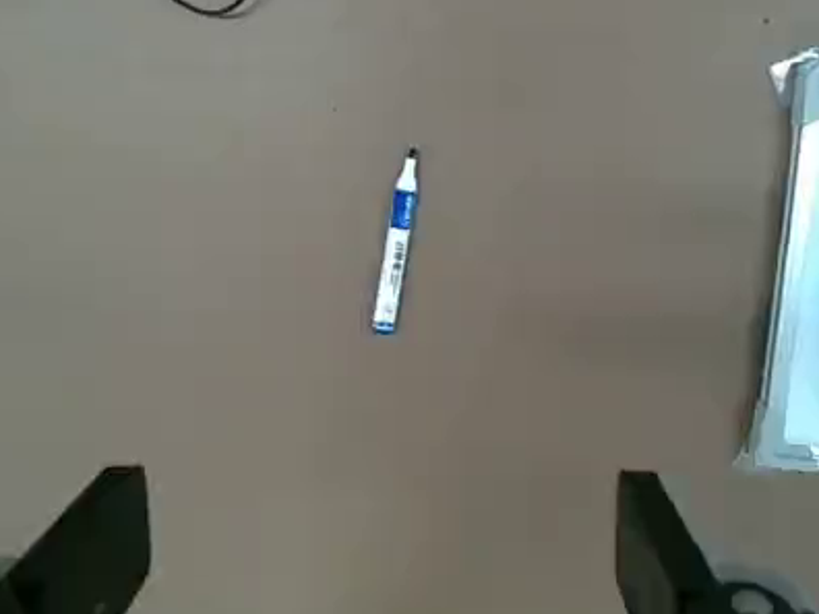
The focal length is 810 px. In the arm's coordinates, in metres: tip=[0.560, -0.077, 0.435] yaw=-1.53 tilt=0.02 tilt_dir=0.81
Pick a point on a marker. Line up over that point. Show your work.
Marker: at (396, 249)
Spot straight below the gripper: (438, 226)
Gap right in the image ~ -0.031 m
Gap up in the image ~ -0.015 m
Image right, in the arm's axes = (cos(yaw), sin(yaw)) = (cos(-1.53), sin(-1.53)) = (0.041, -0.999)
Image up, in the arm's axes = (-sin(yaw), cos(yaw)) = (0.999, 0.041)
Move = gap right * image right + gap up * image up = -0.031 * (0.041, -0.999) + (-0.015) * (0.999, 0.041) = (-0.016, 0.030) m
Target = tip + move = (0.560, -0.077) + (-0.016, 0.030) = (0.544, -0.047) m
Distance to move = sqrt((-0.016)**2 + 0.030**2) = 0.034 m
Lined up to begin with (within 0.02 m)? 0.034 >= 0.02, so no
